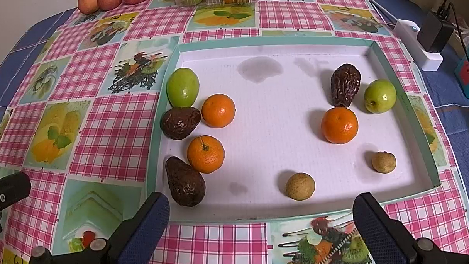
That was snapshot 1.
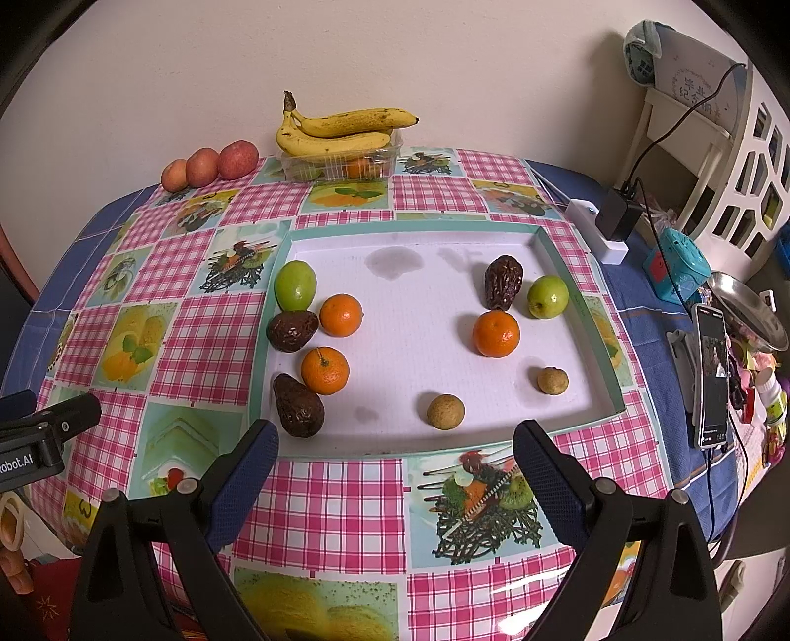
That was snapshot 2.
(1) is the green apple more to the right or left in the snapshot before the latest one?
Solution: right
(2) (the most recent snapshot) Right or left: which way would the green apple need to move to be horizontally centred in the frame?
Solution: left
